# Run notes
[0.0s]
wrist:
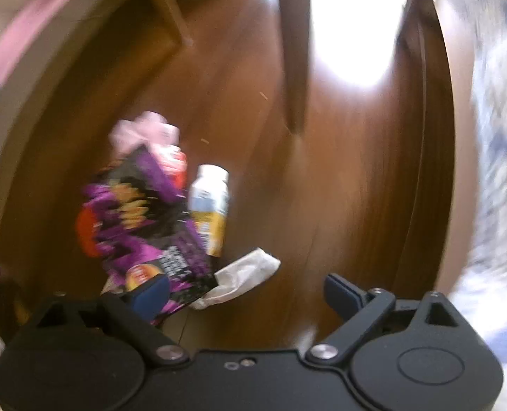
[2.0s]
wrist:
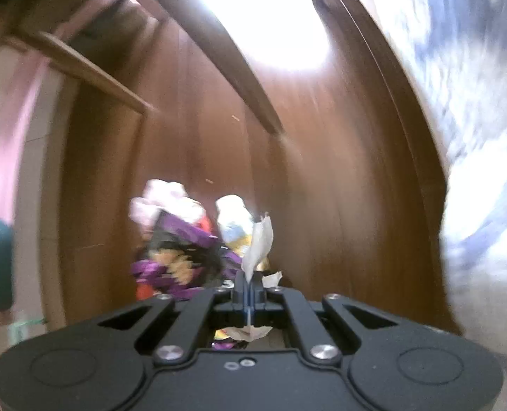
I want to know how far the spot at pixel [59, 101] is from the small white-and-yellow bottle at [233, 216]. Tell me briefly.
Close to 86.5 cm.
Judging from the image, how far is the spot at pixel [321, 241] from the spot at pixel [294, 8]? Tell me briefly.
Approximately 58.6 cm.
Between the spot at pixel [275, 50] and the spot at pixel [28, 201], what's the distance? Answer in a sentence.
I get 80.9 cm.
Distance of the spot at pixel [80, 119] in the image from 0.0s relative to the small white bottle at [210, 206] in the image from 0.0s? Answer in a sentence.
I'd say 47.2 cm.
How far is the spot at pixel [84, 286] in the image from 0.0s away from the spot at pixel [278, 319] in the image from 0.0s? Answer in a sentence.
My estimate is 40.7 cm.
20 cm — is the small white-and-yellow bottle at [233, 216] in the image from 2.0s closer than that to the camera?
No.
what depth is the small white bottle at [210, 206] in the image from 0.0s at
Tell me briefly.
Close to 37.4 cm.
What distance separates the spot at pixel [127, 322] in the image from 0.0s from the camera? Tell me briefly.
Somewhere near 6.5 cm.
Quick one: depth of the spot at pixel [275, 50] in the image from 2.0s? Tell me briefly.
53.2 cm from the camera.
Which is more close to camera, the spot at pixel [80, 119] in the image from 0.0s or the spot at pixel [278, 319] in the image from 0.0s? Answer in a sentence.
Pretty sure it's the spot at pixel [278, 319] in the image from 0.0s.
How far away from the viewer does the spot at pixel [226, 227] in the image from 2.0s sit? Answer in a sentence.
I'd estimate 42.3 cm.
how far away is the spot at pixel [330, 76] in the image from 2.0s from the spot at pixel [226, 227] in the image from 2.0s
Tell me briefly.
Just about 36.6 cm.
